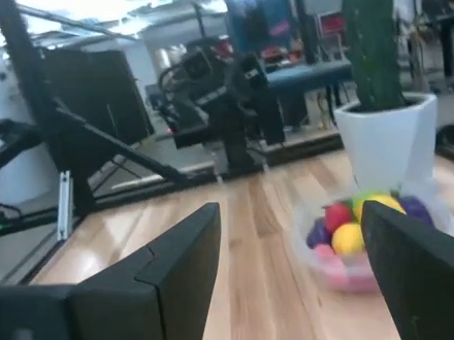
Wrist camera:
**How far away along the pointing direction is the yellow toy lemon seen at (x=347, y=236) from the gripper fingertips in cm? Digits only.**
21.3

**how far is the yellow toy lemon seen at (x=347, y=236) off the gripper centerline, left or right in cm? Digits only. Count left as positive.**
-8.3

